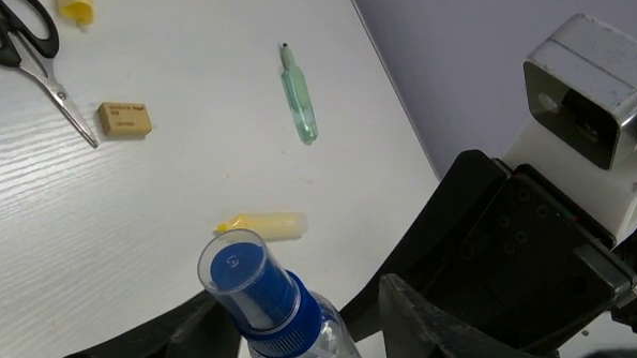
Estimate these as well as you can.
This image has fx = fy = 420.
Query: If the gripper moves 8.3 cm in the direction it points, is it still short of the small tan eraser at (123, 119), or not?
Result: yes
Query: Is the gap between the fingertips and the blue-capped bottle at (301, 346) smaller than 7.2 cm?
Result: yes
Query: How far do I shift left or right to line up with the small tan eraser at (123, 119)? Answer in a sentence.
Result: That's 14.3 cm to the left.
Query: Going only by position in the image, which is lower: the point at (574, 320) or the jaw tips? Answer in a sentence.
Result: In the image, the point at (574, 320) appears lower than the jaw tips.
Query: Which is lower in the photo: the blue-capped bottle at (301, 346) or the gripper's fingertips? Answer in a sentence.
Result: The blue-capped bottle at (301, 346) is lower in the photo.
